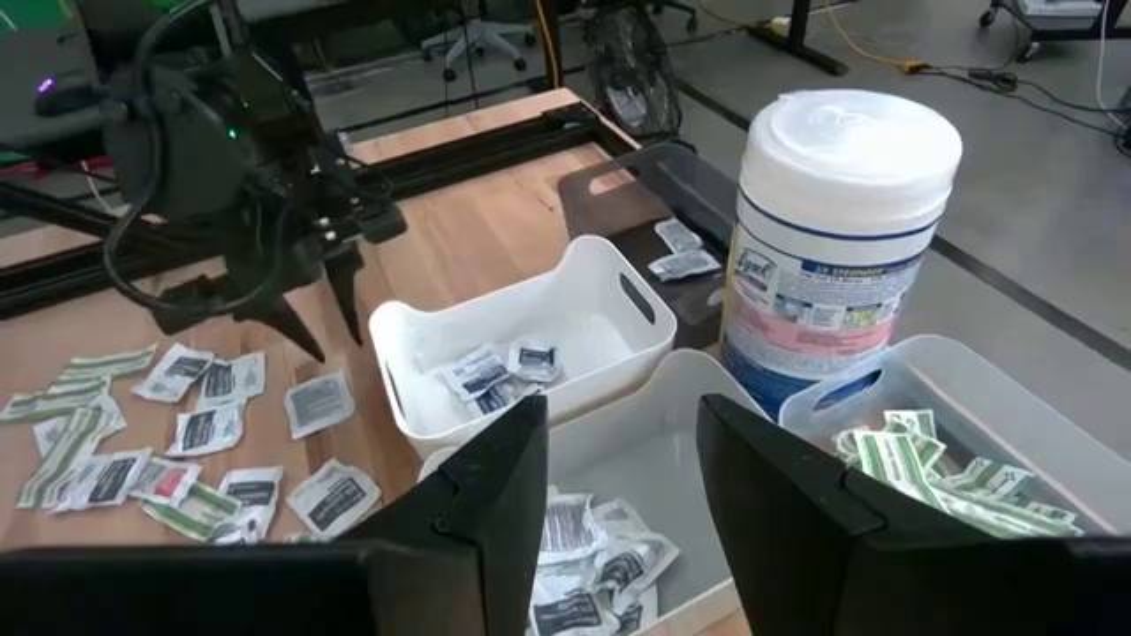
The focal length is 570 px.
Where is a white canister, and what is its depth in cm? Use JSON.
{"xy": [854, 151], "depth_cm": 27.9}
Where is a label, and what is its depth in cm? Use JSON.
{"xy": [810, 308], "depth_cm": 31.8}
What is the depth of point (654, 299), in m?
0.41
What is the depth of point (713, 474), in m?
0.10
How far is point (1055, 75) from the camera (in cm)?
258.0
